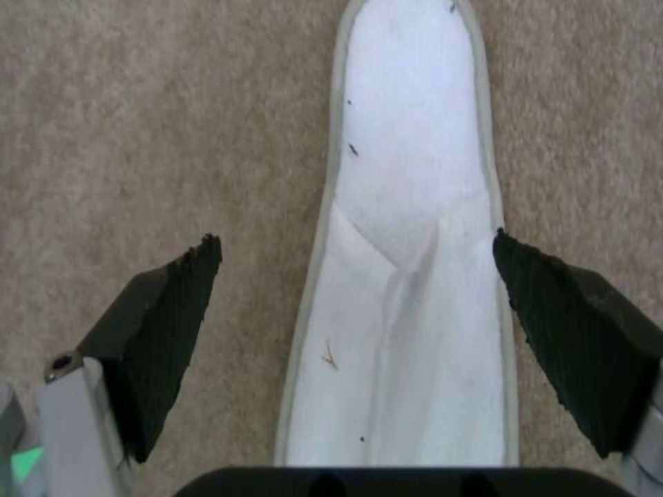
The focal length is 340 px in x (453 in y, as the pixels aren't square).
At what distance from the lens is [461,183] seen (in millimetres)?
164

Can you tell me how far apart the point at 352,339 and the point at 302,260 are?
5.4cm

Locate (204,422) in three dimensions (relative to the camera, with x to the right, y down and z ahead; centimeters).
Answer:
(-7.1, 7.3, 18.7)

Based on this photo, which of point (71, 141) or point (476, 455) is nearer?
point (476, 455)

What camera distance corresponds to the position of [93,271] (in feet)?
0.708

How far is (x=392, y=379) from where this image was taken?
147 mm

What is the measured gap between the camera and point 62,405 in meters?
0.062

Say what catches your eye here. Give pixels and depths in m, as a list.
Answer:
- slipper (408, 277): 0.153 m

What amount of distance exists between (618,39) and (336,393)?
0.677ft

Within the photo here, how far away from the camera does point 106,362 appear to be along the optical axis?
0.069 meters

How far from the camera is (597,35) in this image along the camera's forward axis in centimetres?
18.4

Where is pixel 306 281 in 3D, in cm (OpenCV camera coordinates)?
(-1.4, 1.3, 18.0)

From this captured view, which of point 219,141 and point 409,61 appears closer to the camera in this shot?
point 409,61

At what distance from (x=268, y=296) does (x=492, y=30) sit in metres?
0.174

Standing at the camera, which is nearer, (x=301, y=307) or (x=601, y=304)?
(x=601, y=304)

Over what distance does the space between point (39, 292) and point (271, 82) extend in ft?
0.604

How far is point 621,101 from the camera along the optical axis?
176mm

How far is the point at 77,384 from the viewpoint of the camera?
0.064 metres
